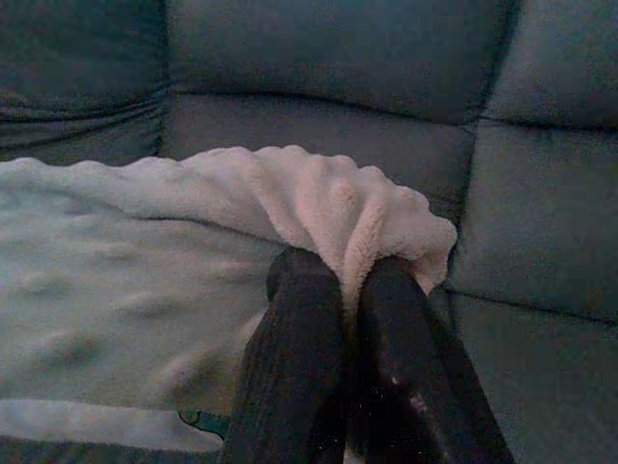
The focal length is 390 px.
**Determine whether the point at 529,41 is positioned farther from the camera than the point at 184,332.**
Yes.

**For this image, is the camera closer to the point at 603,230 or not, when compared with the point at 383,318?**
No.

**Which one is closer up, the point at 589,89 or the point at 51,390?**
point at 51,390

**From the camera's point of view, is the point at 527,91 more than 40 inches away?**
No.

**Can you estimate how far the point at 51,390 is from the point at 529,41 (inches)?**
25.6

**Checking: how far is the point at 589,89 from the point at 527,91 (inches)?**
3.0

